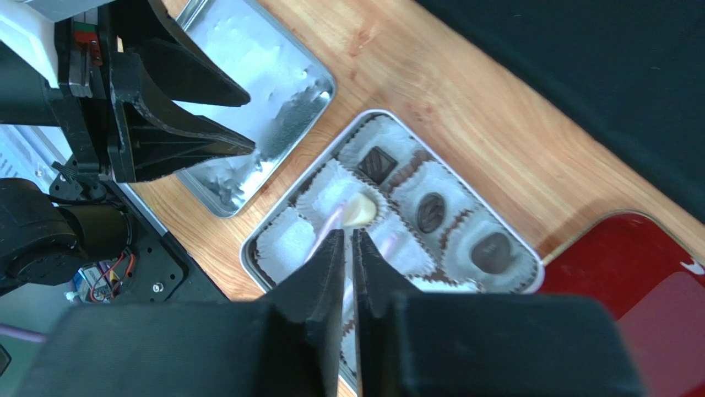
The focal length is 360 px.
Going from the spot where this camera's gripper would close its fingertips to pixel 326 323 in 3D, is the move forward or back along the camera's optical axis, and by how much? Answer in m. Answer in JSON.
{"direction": "back", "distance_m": 0.084}

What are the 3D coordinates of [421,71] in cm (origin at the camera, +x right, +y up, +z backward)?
(6.6, 11.2, -31.8)

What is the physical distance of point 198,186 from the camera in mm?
379

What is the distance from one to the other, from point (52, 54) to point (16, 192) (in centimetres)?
22.0

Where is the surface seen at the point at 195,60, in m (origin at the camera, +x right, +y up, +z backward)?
(-0.093, 0.084, -0.217)

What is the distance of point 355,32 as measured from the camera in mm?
331

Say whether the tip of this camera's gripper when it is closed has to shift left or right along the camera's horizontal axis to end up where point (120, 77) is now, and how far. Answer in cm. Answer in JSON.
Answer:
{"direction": "left", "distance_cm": 9.4}

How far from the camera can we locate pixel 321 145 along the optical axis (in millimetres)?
344

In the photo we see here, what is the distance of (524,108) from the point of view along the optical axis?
29.9 centimetres

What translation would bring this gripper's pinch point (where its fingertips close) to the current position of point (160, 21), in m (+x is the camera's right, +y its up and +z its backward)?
(-0.099, 0.110, -0.037)

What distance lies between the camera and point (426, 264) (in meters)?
0.294

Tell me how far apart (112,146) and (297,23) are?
22.8 centimetres

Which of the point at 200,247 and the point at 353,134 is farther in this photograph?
the point at 200,247

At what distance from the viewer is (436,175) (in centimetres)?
30.8

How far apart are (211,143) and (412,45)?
0.652 feet

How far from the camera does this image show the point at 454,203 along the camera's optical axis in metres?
0.302

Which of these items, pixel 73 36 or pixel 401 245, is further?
pixel 401 245

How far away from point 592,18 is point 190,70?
0.302m

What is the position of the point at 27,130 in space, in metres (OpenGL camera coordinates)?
(-0.397, 0.083, -0.435)

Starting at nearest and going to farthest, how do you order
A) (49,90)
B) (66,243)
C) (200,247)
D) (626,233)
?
(49,90) < (626,233) < (66,243) < (200,247)

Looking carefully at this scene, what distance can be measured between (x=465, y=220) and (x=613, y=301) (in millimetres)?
137

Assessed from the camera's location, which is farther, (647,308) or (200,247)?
(200,247)

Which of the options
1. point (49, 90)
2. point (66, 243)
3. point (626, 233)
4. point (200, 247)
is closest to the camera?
point (49, 90)

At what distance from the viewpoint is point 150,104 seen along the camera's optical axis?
0.159 m

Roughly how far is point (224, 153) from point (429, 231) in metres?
0.175

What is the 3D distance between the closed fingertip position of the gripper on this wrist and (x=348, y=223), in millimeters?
164

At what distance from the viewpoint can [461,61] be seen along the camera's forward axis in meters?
0.309
